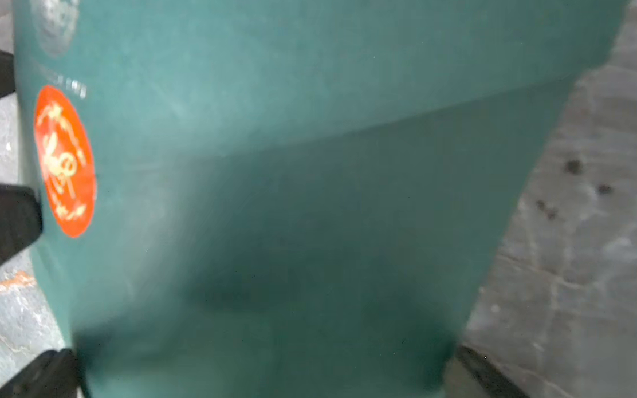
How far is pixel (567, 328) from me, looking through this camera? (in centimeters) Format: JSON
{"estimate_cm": 9.8}
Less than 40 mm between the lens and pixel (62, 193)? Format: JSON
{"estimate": false}
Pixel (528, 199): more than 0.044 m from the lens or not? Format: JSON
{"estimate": true}
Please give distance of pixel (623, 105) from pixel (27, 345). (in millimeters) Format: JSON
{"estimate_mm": 247}
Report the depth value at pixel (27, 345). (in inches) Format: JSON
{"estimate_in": 7.3}
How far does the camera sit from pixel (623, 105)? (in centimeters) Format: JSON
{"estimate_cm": 8.5}
